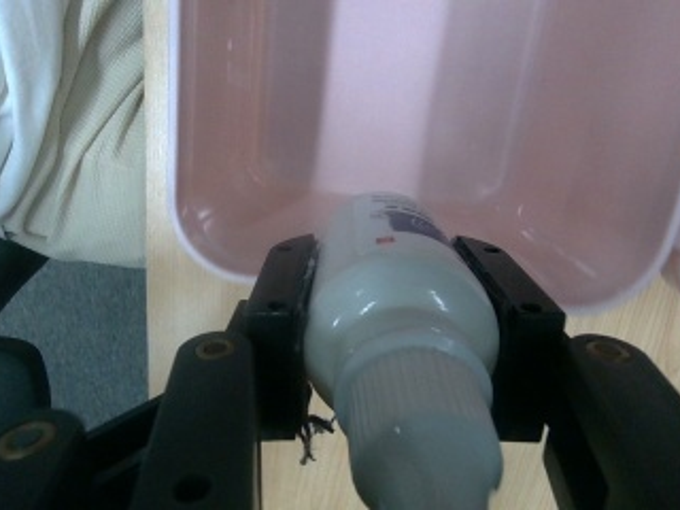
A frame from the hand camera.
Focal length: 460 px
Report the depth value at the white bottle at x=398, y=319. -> Looks like 6.9 cm.
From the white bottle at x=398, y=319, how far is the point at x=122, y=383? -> That's roughly 113.5 cm.
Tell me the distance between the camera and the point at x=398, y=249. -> The camera is 7.8 cm from the point at x=398, y=249.
